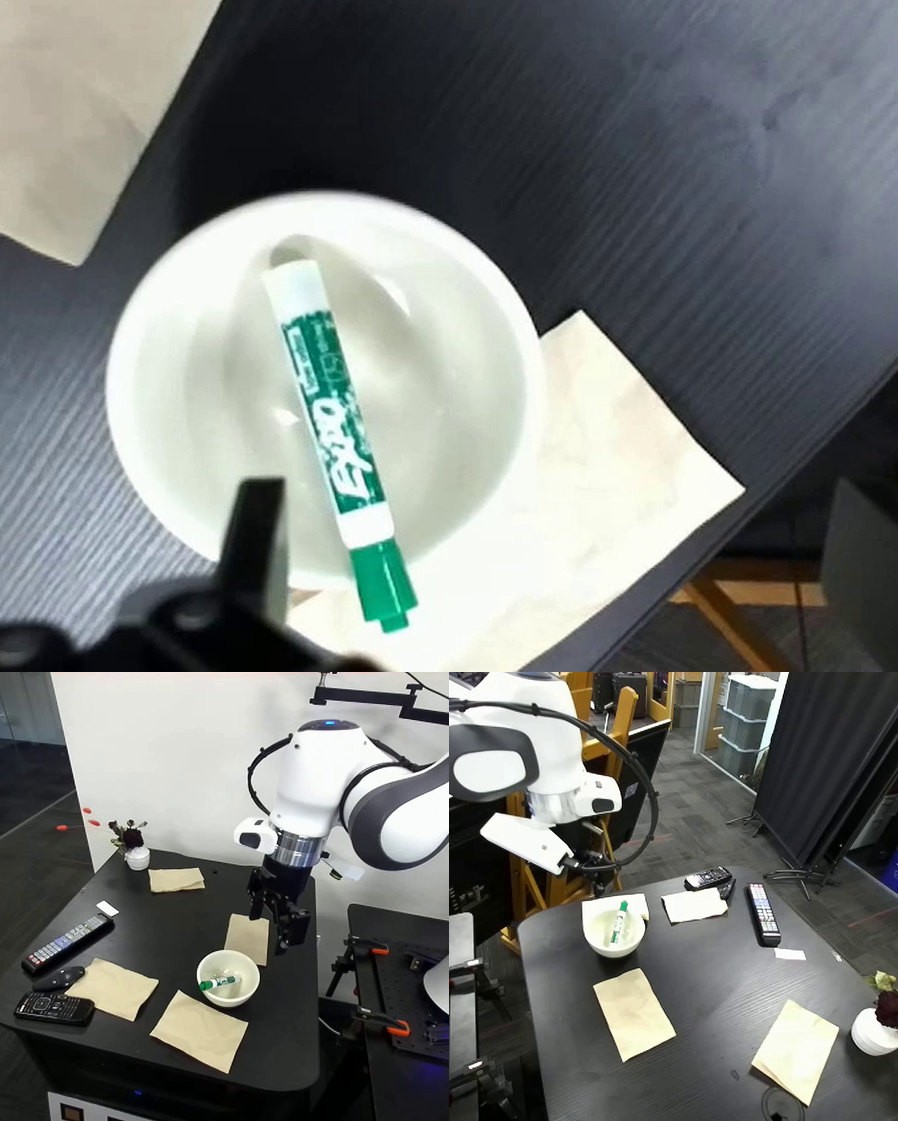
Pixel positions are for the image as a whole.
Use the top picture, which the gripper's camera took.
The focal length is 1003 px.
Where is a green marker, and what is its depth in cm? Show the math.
Pixel: (330, 413)
Edge pixels: (288, 260), (396, 631)
Apparent size = √((396 - 288)² + (631 - 260)²) = 386 px
True size ≈ 12.4 cm
Depth = focal length × true size / apparent size = 1003 × 12.4 / 386 = 32.2 cm
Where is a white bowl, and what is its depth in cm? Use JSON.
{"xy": [469, 455], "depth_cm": 33.8}
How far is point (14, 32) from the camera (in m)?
0.302
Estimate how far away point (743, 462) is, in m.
0.377
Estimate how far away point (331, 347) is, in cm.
31.7
